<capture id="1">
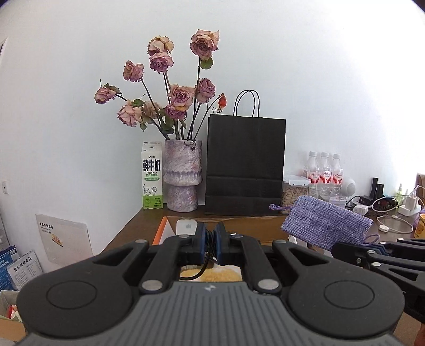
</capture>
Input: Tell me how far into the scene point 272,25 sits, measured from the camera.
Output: Approx. 0.633 m.
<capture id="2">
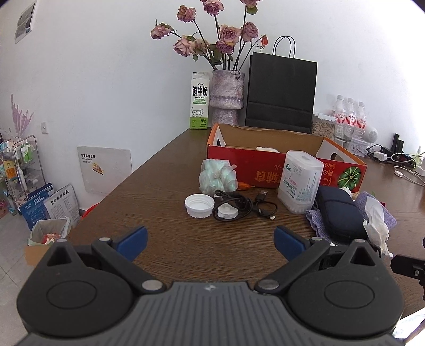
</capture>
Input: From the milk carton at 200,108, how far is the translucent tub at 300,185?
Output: Approx. 0.588 m.
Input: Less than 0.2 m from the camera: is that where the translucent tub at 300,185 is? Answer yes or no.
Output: No.
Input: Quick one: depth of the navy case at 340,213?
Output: Approx. 0.235 m.
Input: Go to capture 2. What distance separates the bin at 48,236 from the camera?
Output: Approx. 0.748 m.
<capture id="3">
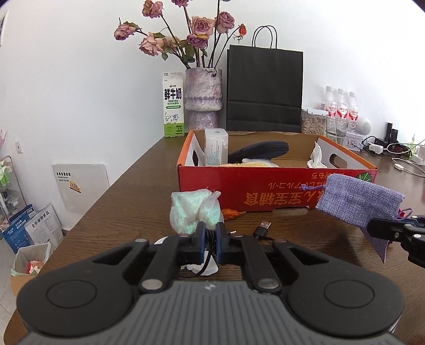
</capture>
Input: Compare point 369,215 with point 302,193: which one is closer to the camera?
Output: Point 369,215.
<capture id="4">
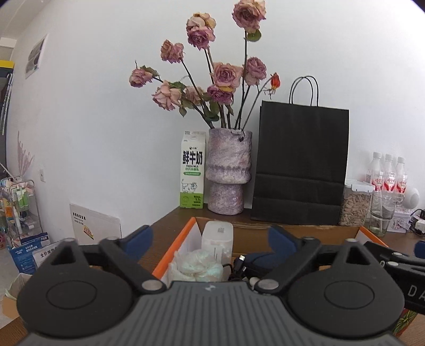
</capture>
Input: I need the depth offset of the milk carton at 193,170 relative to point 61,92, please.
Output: Approx. -0.264 m.
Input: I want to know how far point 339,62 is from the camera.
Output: Approx. 0.488 m.
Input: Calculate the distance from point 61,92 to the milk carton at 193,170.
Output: Approx. 1.010 m.
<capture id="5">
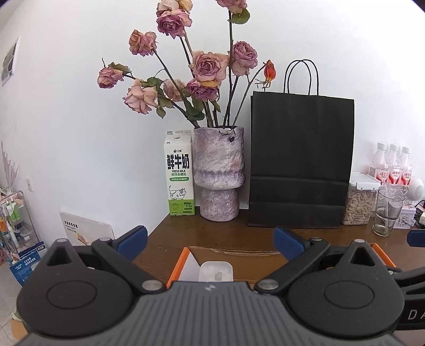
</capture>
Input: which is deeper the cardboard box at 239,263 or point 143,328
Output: The cardboard box at 239,263.
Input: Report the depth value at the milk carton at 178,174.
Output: Approx. 0.527 m.
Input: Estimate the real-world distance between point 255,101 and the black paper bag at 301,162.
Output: Approx. 0.178 m.
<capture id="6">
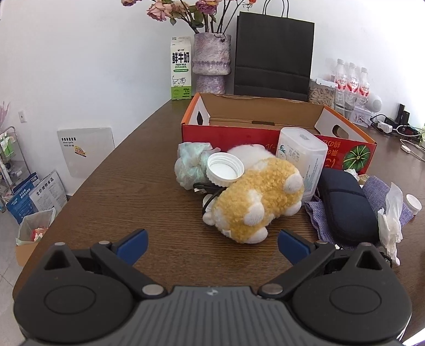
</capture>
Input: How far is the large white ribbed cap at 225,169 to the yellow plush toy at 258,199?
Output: Approx. 0.053 m.
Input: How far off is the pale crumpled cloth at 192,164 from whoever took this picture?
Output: Approx. 0.239 m.
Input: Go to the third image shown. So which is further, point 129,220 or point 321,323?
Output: Point 129,220.
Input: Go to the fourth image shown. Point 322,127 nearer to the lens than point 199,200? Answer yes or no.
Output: Yes.
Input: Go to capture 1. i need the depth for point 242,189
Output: Approx. 0.650 m.
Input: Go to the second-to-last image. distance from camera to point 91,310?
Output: Approx. 0.040 m.
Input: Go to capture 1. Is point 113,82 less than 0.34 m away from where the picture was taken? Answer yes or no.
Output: No.
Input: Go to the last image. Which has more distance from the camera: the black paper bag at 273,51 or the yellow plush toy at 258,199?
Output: The black paper bag.
